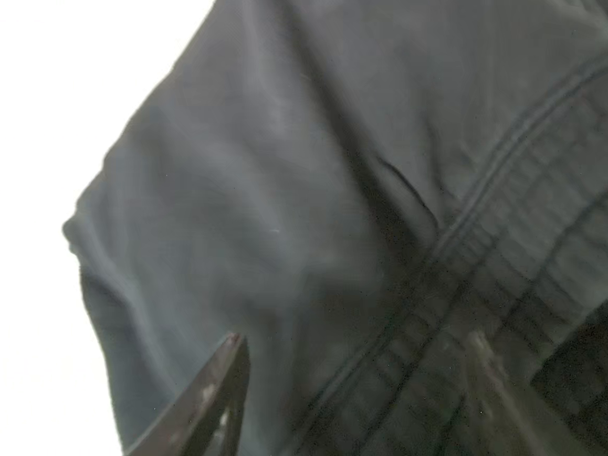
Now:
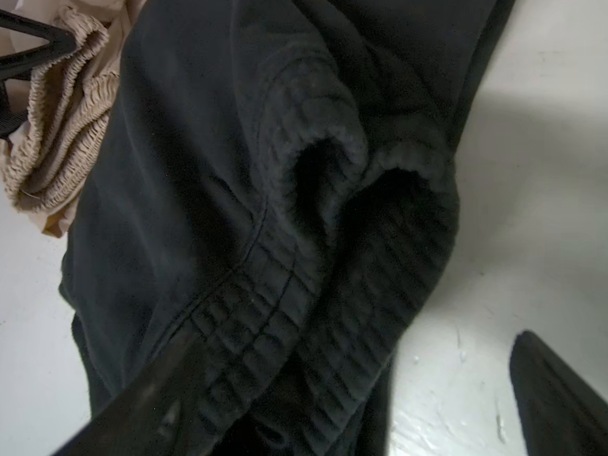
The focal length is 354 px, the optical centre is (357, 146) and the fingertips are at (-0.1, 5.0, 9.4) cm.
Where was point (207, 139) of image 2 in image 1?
[380, 107]
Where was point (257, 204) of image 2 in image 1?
[450, 214]
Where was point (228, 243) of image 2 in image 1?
[405, 255]
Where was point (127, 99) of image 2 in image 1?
[261, 14]
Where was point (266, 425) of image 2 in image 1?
out of view
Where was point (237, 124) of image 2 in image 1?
[431, 99]
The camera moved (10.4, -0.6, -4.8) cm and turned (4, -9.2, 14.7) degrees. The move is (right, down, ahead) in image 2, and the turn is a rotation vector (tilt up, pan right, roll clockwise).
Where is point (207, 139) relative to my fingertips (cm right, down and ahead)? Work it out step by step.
Match in image 1: (380, 107)
Lens distortion: small
Without the rotation = (380, 107) rotated by (-4, 9.2, -14.7) degrees = (429, 119)
Parallax in x = 429 - 207 = 222 px
Pixels from centre = 429 - 357 = 72 px
Depth = (focal length * move right - pixels from centre * move ahead) / parallax = (354 * 10.4 - 72 * (-4.8)) / 222 = (3681.6 - (-345.6)) / 222 = 4027.2 / 222 = 18.1 cm
Right of the camera = (x - centre x) * depth / focal length = (207 - 357) * 18.1 / 354 = -7.7 cm
Down from the camera = (y - centre y) * depth / focal length = (139 - 146) * 18.1 / 354 = -0.4 cm
From the fingertips = (right, down, depth) - fingertips = (-7.7, -0.4, 18.1) - (-0.1, 5.0, 9.4) = (-7.6, -5.4, 8.7) cm
Between the fingers? no
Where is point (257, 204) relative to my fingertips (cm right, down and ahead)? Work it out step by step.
Match in image 1: (450, 214)
Lens distortion: small
Without the rotation = (450, 214) rotated by (-4, 9.2, -14.7) degrees = (534, 209)
Parallax in x = 534 - 257 = 277 px
Pixels from centre = 534 - 357 = 177 px
Depth = (focal length * move right - pixels from centre * move ahead) / parallax = (354 * 10.4 - 177 * (-4.8)) / 277 = (3681.6 - (-849.6)) / 277 = 4531.2 / 277 = 16.4 cm
Right of the camera ~ -4.7 cm
Down from the camera ~ 2.5 cm
From the fingertips = (right, down, depth) - fingertips = (-4.7, 2.5, 16.4) - (-0.1, 5.0, 9.4) = (-4.6, -2.5, 7.0) cm
Between the fingers? no
